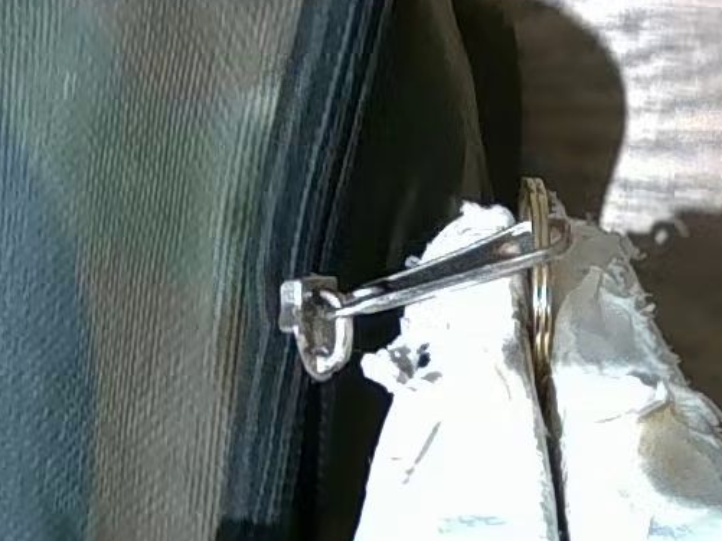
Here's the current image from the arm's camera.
**Question:** From the camera, how far is point (169, 505)? Measure in meters. Number only.
**Answer:** 0.120

**Question:** How far away from the viewer does point (35, 112) sit? Measure in meters. Number only.
**Answer:** 0.122

**Question:** what is distance of point (275, 409) to the camera
Measure in meters. Number only.
**Answer:** 0.106

**Question:** For this image, determine the depth of point (270, 20). Measure in meters. Number only.
**Answer:** 0.113

**Question:** Depth to point (134, 468), please. Measure in meters. Number only.
**Answer:** 0.121

**Question:** Can you measure point (52, 105) to point (275, 409)? Measure in meters. Number only.
**Answer:** 0.049

**Question:** Point (52, 105) is less than 0.05 m from camera, true?
**Answer:** no

**Question:** Please determine how far apart point (35, 112) and point (270, 20) are. Measure in meters. Number only.
**Answer:** 0.033

